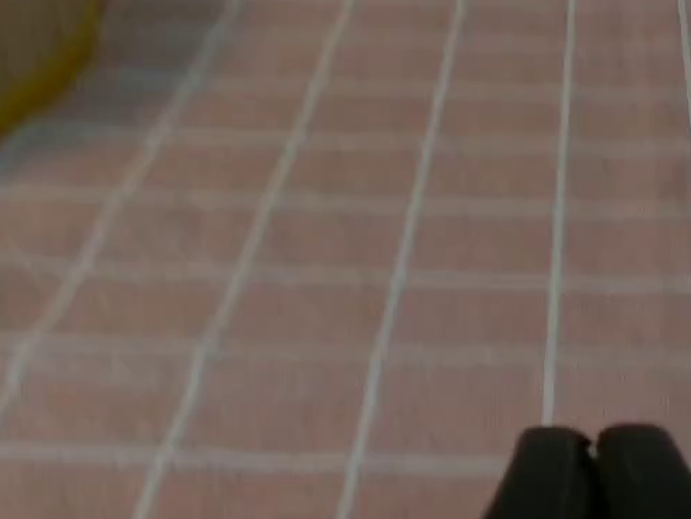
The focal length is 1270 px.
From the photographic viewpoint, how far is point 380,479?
0.320m

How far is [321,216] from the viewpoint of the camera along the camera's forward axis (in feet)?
1.361

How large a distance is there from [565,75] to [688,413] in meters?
0.190

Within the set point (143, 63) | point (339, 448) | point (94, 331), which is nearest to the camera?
point (339, 448)

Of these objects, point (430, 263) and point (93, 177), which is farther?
point (93, 177)

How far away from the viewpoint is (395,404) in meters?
0.340

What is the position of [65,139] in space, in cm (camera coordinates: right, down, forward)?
(-9.6, -4.2, 46.5)

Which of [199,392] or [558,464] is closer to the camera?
[558,464]

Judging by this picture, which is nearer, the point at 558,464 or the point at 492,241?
the point at 558,464

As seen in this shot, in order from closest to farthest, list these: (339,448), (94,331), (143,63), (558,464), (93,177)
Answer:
(558,464) → (339,448) → (94,331) → (93,177) → (143,63)

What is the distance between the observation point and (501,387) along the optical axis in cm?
34.2

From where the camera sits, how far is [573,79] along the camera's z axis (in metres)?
0.478

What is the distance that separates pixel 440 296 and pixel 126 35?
8.44 inches

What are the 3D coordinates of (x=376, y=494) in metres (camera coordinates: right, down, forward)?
(0.008, 0.057, 0.315)

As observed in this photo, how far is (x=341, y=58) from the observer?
1.647 feet

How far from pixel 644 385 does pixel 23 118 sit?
25.2cm

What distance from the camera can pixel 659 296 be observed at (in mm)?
368

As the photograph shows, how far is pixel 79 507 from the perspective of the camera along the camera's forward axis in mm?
321

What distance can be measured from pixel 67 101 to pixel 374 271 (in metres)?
0.158

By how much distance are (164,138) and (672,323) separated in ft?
0.646

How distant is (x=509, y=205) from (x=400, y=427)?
0.353 ft

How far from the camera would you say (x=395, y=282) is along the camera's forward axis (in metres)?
0.383

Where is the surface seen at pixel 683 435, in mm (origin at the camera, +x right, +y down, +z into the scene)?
(86, 46, 321)
